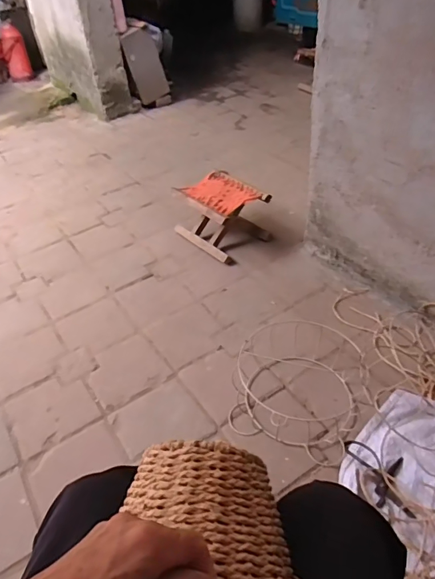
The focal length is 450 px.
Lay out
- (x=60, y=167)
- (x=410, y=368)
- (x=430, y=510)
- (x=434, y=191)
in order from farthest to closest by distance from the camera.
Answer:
(x=60, y=167) > (x=410, y=368) > (x=434, y=191) > (x=430, y=510)

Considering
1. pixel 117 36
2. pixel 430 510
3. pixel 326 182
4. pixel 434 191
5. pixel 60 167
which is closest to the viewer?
pixel 430 510

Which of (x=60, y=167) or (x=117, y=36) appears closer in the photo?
(x=60, y=167)

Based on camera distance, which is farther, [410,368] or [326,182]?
[326,182]

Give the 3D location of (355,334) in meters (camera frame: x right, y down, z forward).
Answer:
(0.387, 0.125, 1.246)

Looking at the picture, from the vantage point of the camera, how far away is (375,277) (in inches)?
52.64

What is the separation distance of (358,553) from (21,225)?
5.799 feet

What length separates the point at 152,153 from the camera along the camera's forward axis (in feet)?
7.743

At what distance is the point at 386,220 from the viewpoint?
1.207 metres

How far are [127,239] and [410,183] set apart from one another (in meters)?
1.023

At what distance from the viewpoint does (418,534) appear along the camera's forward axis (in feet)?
2.806

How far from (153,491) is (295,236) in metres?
1.336

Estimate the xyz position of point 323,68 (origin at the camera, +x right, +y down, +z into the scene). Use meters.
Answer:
(0.271, -0.566, 1.140)

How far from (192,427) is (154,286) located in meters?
0.566

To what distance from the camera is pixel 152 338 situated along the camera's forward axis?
1297 millimetres

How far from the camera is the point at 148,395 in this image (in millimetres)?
1137

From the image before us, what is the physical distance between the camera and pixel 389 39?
960 mm

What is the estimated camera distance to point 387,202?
1166 millimetres

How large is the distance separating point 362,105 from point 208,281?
691 mm

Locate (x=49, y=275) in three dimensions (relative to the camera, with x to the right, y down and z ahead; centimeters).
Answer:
(-58.1, -4.8, 153.9)

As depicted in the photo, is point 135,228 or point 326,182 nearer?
point 326,182

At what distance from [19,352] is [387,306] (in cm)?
109.2

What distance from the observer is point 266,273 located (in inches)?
58.55
